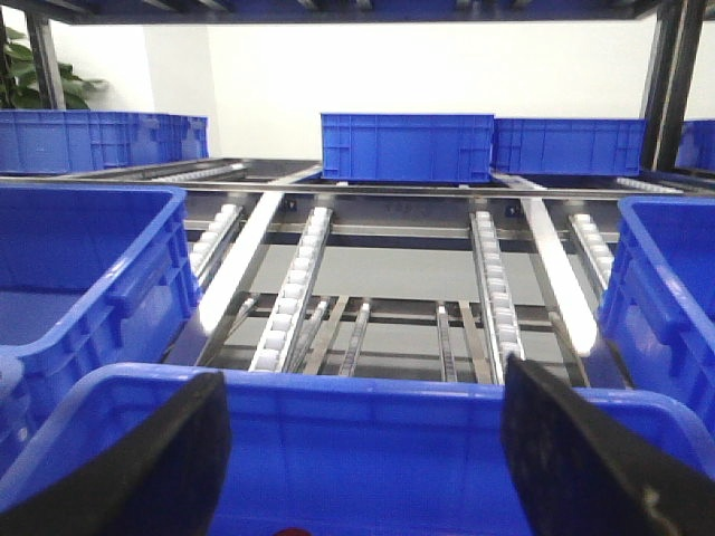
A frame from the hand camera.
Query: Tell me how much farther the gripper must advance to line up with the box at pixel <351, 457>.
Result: 246 mm
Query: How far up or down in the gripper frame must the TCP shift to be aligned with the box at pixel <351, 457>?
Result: down 224 mm
